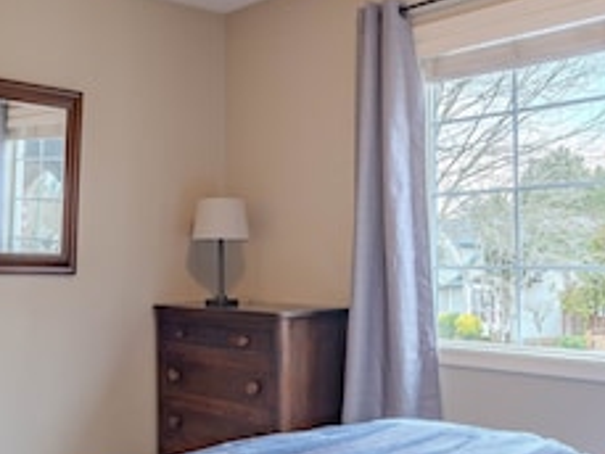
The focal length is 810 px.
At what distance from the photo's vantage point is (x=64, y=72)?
11.0ft

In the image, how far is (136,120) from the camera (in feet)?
11.8

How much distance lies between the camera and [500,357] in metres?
3.01

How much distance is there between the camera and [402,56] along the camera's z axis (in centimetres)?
322

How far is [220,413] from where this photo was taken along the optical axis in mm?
3248

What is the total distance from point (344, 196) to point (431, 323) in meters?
0.68

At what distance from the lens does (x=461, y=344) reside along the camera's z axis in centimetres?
318

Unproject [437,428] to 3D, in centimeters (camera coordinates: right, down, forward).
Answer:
(33, 51, 205)

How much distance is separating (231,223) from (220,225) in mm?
49

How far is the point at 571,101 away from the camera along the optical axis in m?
3.04

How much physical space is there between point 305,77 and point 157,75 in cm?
67

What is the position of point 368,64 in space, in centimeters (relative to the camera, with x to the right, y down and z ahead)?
(23, -61, 328)

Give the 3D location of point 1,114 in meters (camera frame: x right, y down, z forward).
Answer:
(-1.19, -0.44, 3.11)

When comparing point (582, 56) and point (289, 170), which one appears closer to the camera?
point (582, 56)

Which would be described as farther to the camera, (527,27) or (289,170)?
(289,170)

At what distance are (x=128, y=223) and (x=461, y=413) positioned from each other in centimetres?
161

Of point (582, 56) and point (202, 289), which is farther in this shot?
point (202, 289)

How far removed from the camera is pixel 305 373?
3.14 metres

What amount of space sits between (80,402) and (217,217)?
101 cm

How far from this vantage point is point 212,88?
3.96 metres

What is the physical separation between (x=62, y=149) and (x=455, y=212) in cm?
161
